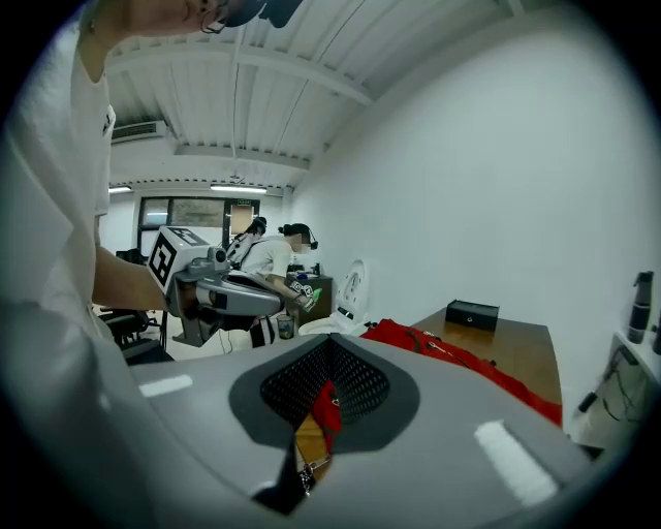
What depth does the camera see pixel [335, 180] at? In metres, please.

1.91 meters

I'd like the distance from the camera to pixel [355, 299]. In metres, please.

1.28 meters

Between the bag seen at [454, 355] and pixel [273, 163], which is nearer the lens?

the bag seen at [454, 355]

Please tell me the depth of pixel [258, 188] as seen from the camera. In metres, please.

2.98 meters

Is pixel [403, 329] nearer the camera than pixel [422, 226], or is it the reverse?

pixel [403, 329]

